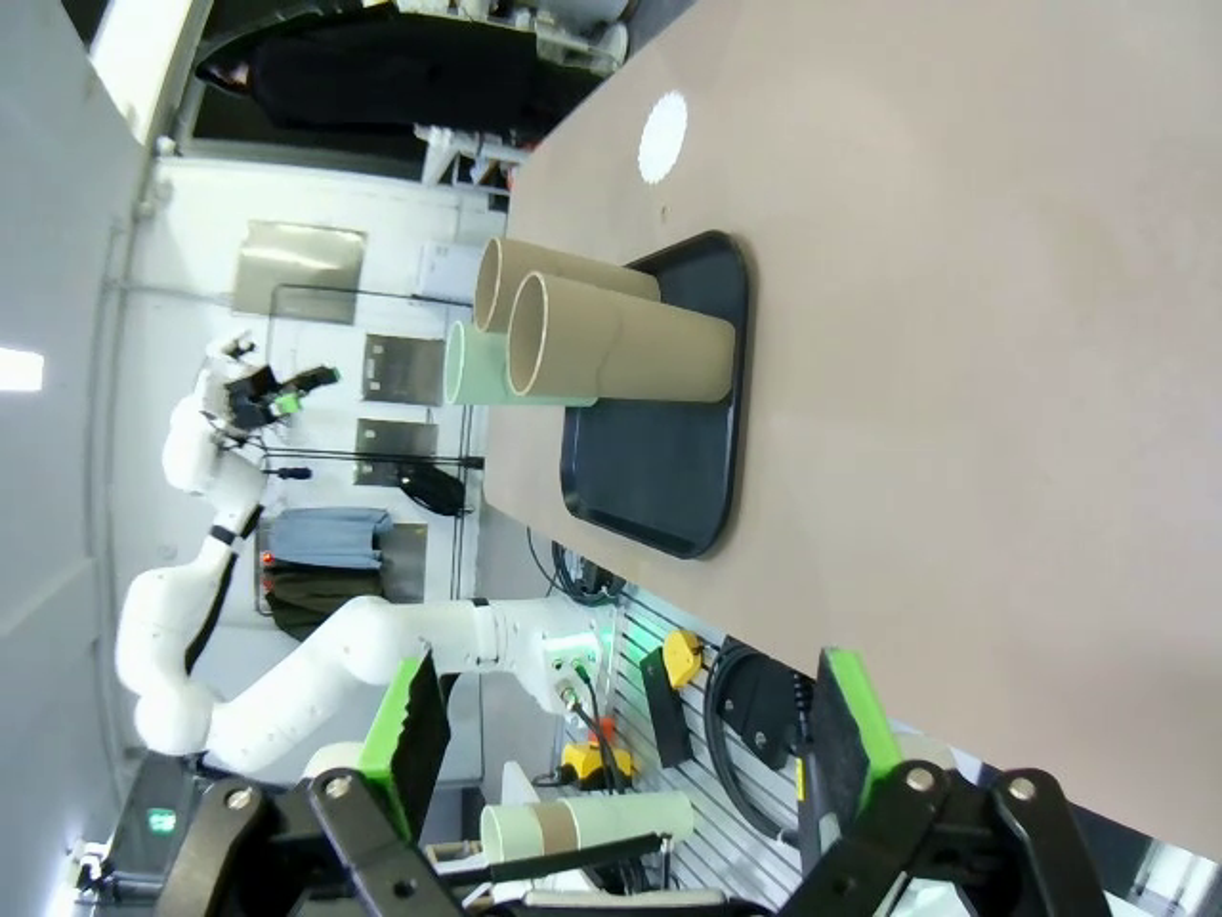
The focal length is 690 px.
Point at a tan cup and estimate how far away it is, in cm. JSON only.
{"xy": [592, 342], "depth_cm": 44.8}
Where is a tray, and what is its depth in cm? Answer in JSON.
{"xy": [646, 467], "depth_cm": 63.8}
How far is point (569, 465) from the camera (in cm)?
80.0
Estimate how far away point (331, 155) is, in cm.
391.1
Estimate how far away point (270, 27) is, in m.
1.844
